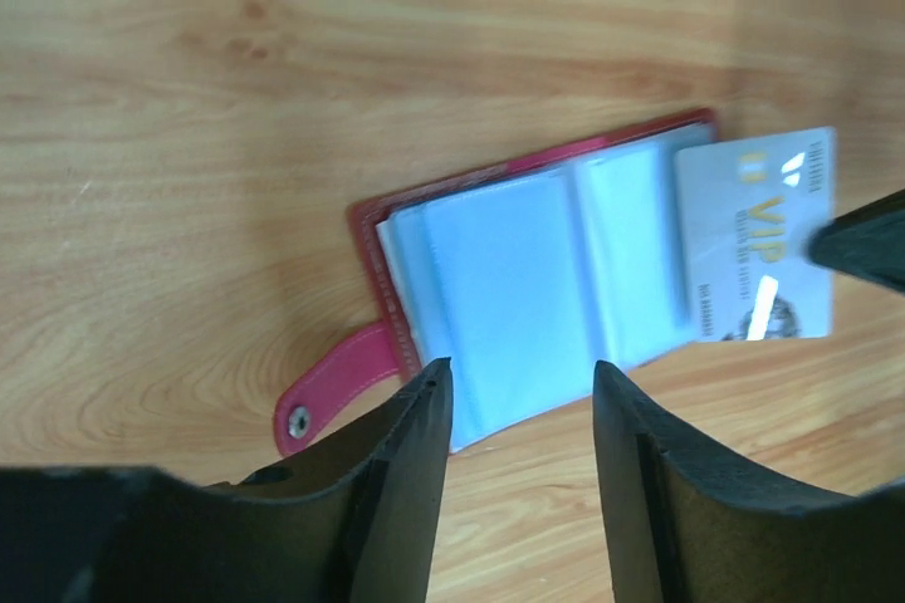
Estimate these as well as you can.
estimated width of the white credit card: 4.7 cm
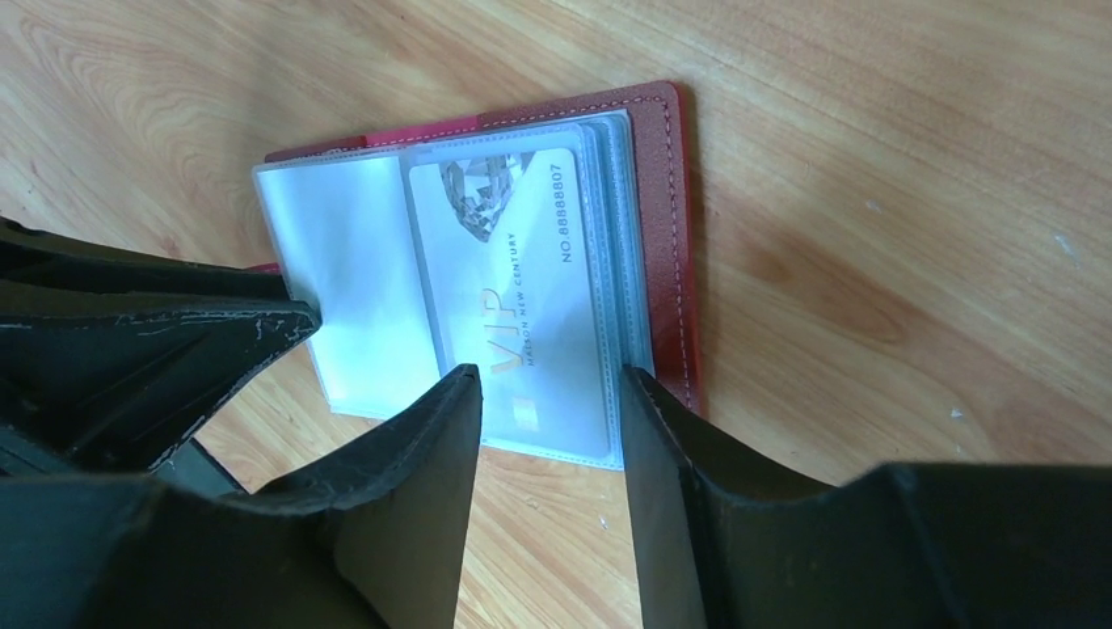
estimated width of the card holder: 9.9 cm
